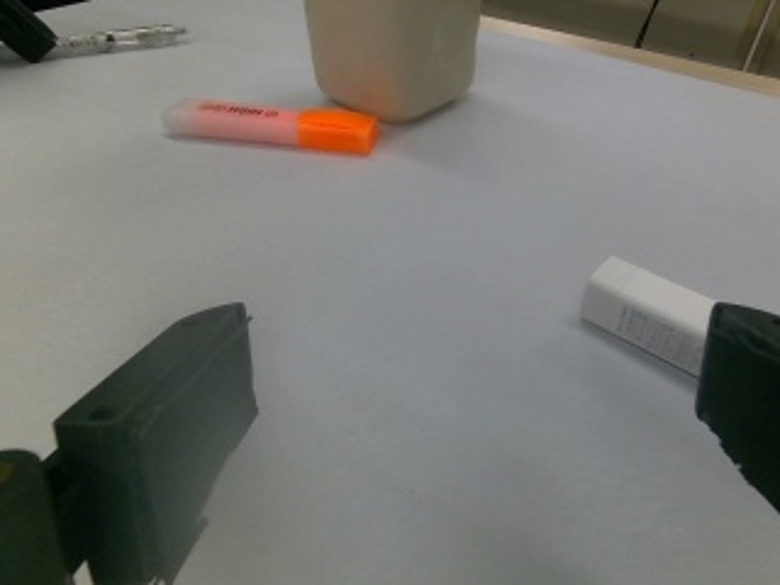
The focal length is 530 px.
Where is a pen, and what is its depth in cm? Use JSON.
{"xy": [147, 37], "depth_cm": 40.3}
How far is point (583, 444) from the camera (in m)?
0.159
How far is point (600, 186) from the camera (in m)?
0.264
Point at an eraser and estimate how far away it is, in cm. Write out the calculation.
Pixel: (639, 305)
Edges: (634, 344), (666, 281)
Span in the image = sqrt((666 - 634)^2 + (344 - 281)^2) = 71 px
Real span ≈ 2.4 cm
Depth = focal length * real span / span in the image = 530 * 2.4 / 71 = 17.9 cm
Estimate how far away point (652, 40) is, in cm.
134.2
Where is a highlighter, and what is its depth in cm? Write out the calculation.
Pixel: (340, 130)
Edges: (167, 112), (375, 135)
Span in the image = sqrt((375 - 167)^2 + (135 - 112)^2) = 209 px
Real span ≈ 11.9 cm
Depth = focal length * real span / span in the image = 530 * 11.9 / 209 = 30.2 cm
